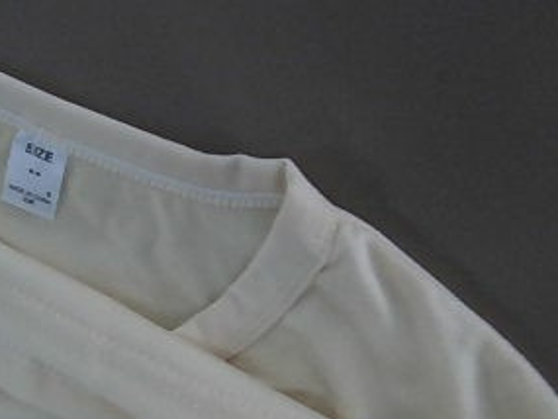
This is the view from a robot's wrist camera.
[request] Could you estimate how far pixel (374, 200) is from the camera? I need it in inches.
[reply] Roughly 10.8 in
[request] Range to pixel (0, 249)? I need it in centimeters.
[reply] Roughly 29.1 cm
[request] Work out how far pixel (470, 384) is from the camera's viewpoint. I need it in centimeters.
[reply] Roughly 26.3 cm
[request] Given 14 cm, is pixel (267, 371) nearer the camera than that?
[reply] No
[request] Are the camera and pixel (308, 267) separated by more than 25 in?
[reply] No
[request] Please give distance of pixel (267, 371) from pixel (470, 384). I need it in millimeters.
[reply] Roughly 61 mm
